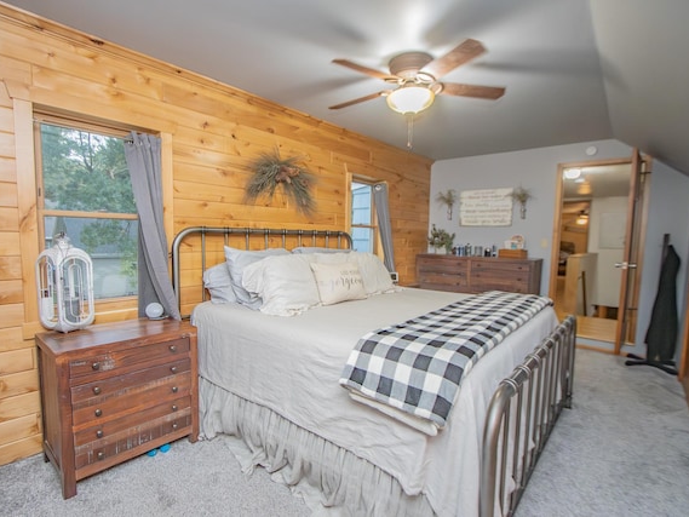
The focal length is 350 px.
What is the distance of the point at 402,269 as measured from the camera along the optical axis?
15.5 ft

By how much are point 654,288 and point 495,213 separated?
6.04ft

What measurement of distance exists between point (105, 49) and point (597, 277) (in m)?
7.68

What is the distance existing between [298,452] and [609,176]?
5.71m

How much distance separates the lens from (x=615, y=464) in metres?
2.02

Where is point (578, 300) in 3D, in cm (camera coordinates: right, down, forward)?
(405, 74, 612)

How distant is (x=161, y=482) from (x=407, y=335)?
147 cm

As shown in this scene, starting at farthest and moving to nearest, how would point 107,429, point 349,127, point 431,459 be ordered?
point 349,127
point 107,429
point 431,459

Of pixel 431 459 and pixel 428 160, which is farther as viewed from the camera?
pixel 428 160

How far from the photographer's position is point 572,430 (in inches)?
93.4

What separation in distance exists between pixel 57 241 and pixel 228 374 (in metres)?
1.17

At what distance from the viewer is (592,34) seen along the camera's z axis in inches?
76.4

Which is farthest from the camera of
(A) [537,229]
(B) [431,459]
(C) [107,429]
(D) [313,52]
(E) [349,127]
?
(A) [537,229]

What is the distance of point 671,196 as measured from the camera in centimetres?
368

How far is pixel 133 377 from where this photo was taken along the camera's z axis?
1815mm

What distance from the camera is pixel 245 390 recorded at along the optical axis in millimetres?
2022

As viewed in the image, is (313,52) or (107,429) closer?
(107,429)

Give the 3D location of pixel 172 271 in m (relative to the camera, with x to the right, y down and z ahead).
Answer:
(-1.20, 0.09, 2.39)

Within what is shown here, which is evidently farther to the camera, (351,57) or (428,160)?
(428,160)

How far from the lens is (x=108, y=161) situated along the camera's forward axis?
2.23 meters

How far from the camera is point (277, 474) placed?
1847 millimetres

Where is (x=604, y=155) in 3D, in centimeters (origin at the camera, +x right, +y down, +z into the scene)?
(295, -117, 401)

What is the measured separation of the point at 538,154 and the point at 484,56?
2.69 m
